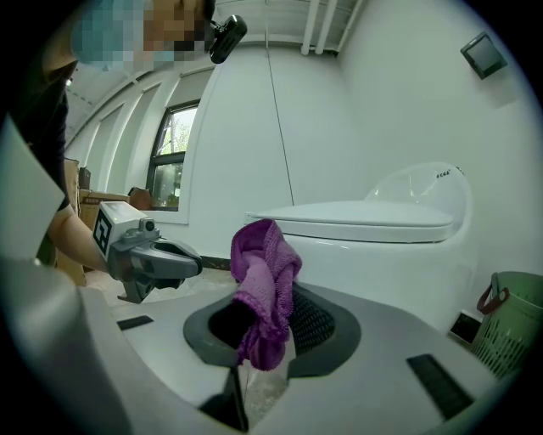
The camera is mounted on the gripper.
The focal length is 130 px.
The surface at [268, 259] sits 98 millimetres from the camera.
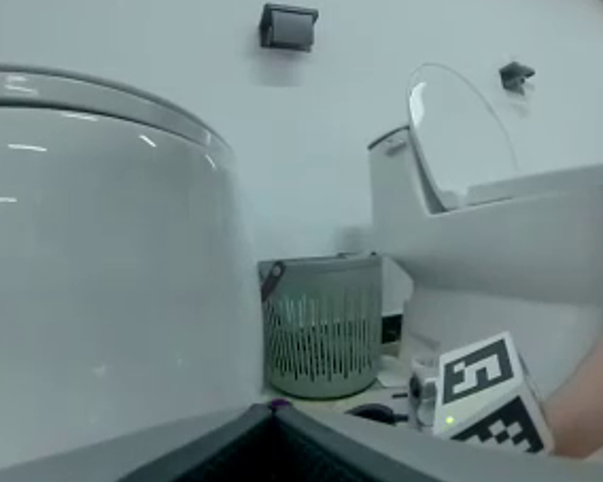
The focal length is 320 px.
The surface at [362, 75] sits 1056 millimetres from the camera.
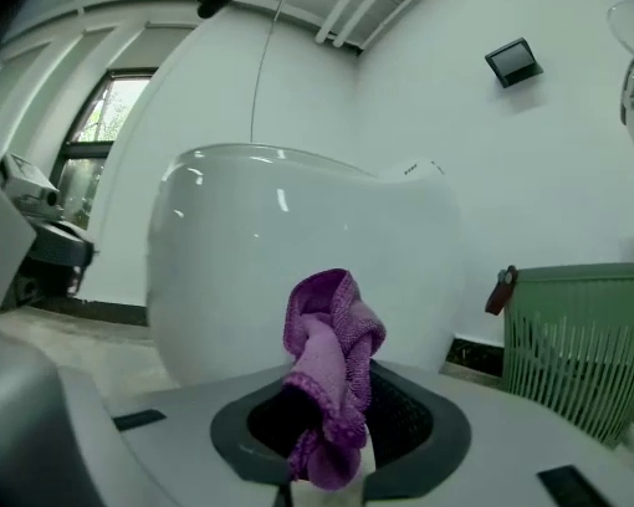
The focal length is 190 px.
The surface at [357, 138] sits 1310 millimetres from the camera.
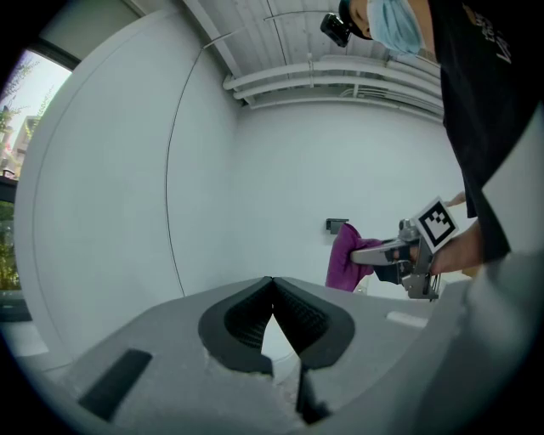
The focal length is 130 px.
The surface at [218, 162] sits 1161 millimetres from the camera.
